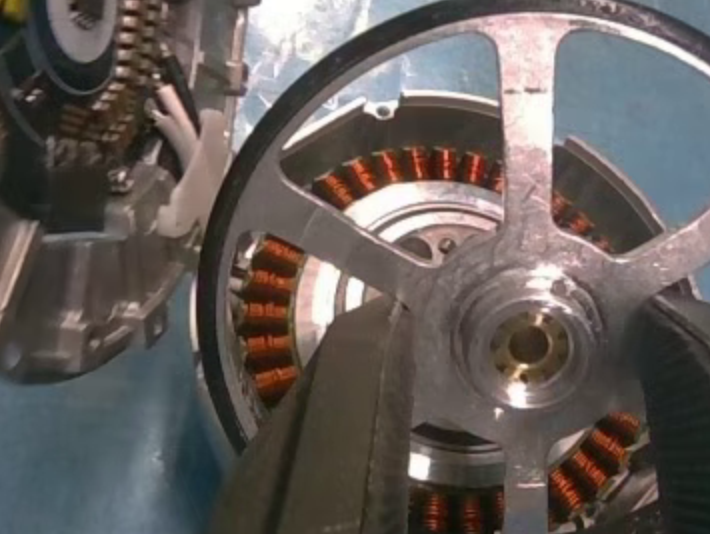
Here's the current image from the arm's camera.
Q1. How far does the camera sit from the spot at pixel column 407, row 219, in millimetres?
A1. 148 millimetres

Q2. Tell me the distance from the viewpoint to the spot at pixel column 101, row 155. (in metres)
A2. 0.105 metres

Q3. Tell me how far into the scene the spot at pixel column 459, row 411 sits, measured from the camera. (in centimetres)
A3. 9.7 centimetres

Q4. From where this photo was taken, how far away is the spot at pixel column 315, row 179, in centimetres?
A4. 15.3 centimetres

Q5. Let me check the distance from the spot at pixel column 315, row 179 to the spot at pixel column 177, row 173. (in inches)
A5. 1.4 inches

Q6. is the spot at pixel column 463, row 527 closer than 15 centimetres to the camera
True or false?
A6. True

